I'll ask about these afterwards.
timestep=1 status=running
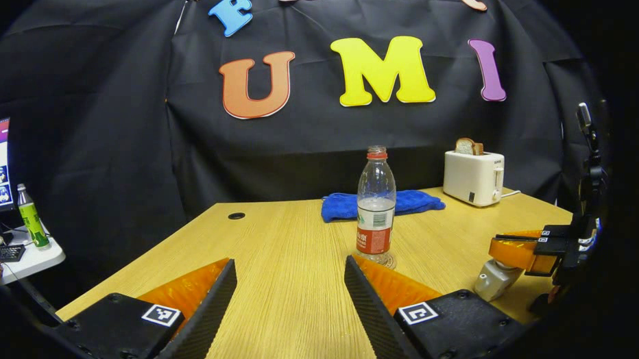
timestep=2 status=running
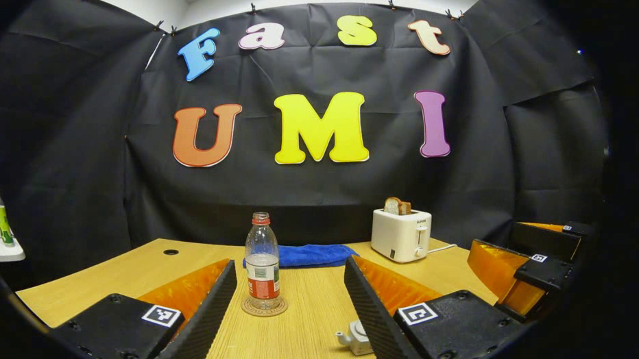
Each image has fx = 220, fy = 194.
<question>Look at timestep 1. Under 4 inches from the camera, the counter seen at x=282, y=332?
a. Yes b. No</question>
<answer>b.</answer>
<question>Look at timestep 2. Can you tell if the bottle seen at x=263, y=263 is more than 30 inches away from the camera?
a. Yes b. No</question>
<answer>b.</answer>
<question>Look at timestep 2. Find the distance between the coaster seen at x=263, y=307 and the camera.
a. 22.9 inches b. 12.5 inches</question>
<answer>b.</answer>
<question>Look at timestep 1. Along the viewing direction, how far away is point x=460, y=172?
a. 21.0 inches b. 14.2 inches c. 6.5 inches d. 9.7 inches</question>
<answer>a.</answer>
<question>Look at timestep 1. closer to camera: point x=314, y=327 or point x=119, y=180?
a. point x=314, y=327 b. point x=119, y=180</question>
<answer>a.</answer>
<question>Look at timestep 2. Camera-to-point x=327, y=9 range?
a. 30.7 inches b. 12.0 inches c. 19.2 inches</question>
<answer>a.</answer>
